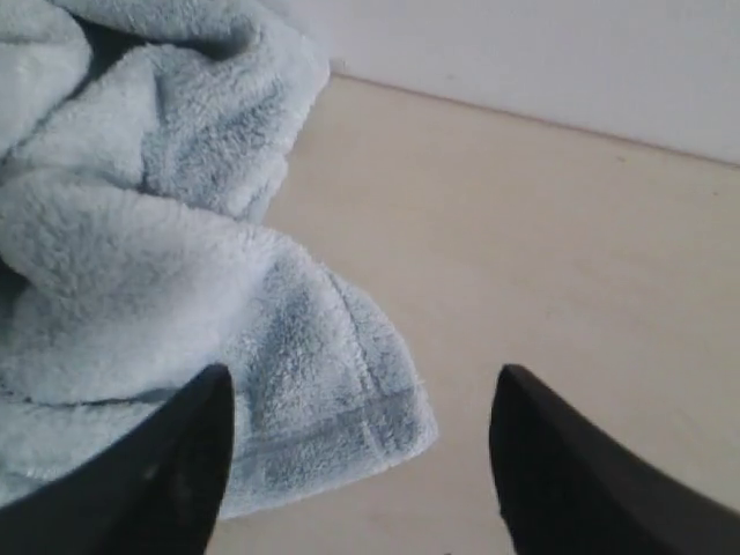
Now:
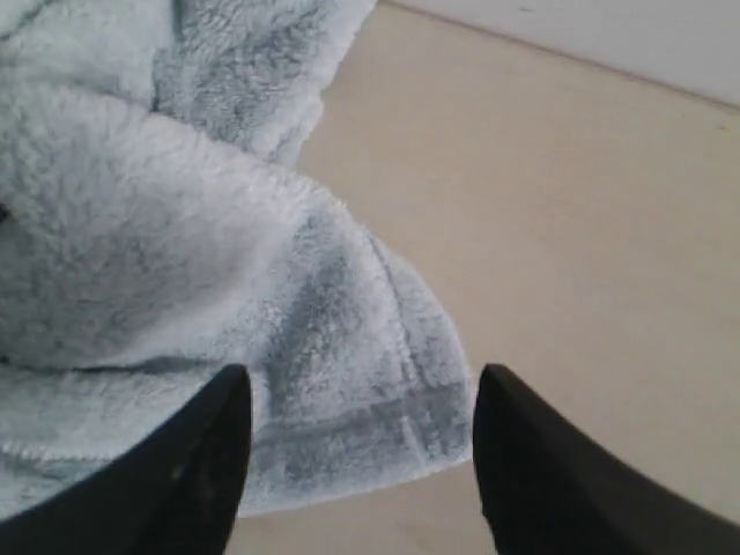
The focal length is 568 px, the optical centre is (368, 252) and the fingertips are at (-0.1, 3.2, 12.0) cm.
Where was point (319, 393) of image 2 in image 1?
[292, 408]
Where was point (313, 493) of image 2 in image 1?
[289, 492]
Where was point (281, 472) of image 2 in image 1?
[262, 477]
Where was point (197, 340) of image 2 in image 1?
[185, 372]
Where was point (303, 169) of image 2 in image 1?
[269, 222]
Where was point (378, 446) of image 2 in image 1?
[343, 448]
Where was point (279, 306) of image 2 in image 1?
[255, 338]
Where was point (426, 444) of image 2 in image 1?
[383, 443]
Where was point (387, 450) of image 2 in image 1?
[350, 451]
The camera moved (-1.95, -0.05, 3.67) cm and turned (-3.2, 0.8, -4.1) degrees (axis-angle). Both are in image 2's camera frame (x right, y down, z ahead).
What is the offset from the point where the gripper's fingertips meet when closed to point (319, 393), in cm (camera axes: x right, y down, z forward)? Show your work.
Same point in image 1: (292, 408)
Lens distortion: small
Corrected for the turn = (292, 408) rotated by (3.2, -0.8, 4.1) degrees = (275, 369)
Parallax in x = 275 - 319 = -44 px
Pixels from centre = 275 - 368 = -93 px
Depth = (focal length * move right - pixels from centre * move ahead) / parallax = (568 * (-1.95) - (-93) * 3.67) / (-44) = (-1107.6 - (-341.31)) / (-44) = -766.29 / (-44) = 17.4 cm
Right of the camera = (x - centre x) * depth / focal length = (319 - 368) * 17.4 / 568 = -1.5 cm
Down from the camera = (y - centre y) * depth / focal length = (393 - 252) * 17.4 / 568 = 4.3 cm
Offset = (right, down, depth) - fingertips = (-1.5, 4.3, 17.4) - (-0.1, 3.2, 12.0) = (-1.4, 1.1, 5.4) cm
Would the fingertips close on that exact spot? no
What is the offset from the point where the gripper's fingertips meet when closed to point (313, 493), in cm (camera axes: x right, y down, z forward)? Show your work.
Same point in image 1: (289, 492)
Lens distortion: small
Corrected for the turn = (289, 492) rotated by (3.2, -0.8, 4.1) degrees = (267, 450)
Parallax in x = 267 - 313 = -46 px
Pixels from centre = 267 - 368 = -101 px
Depth = (focal length * move right - pixels from centre * move ahead) / parallax = (568 * (-1.95) - (-101) * 3.67) / (-46) = (-1107.6 - (-370.67)) / (-46) = -736.93 / (-46) = 16.0 cm
Right of the camera = (x - centre x) * depth / focal length = (313 - 368) * 16.0 / 568 = -1.5 cm
Down from the camera = (y - centre y) * depth / focal length = (493 - 252) * 16.0 / 568 = 6.8 cm
Offset = (right, down, depth) - fingertips = (-1.5, 6.8, 16.0) - (-0.1, 3.2, 12.0) = (-1.4, 3.6, 4.0) cm
Would the fingertips close on that exact spot? no
